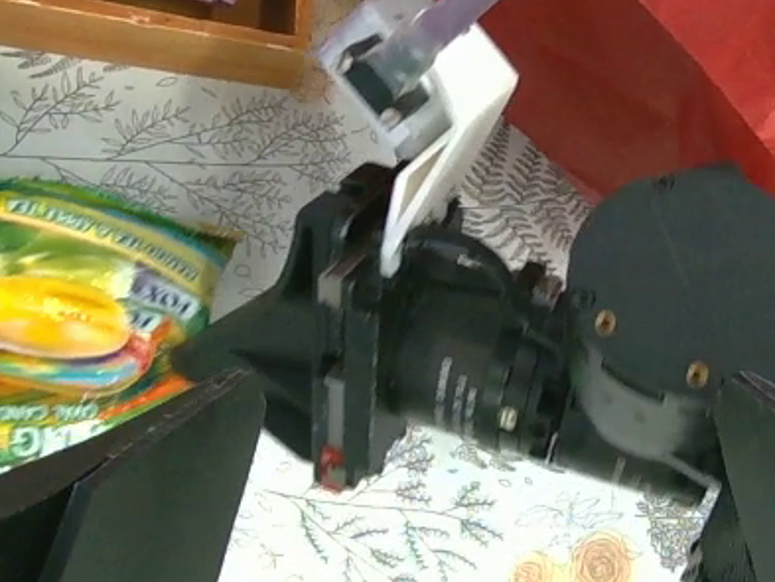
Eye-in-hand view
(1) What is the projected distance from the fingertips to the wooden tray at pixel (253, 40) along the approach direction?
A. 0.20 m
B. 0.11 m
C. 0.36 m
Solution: A
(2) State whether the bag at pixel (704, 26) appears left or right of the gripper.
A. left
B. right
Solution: B
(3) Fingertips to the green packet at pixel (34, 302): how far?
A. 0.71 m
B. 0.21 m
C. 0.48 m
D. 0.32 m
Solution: B
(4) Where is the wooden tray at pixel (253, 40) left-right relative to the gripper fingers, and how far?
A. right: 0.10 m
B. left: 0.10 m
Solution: B
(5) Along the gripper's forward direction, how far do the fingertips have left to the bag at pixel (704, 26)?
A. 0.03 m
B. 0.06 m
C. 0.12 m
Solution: C
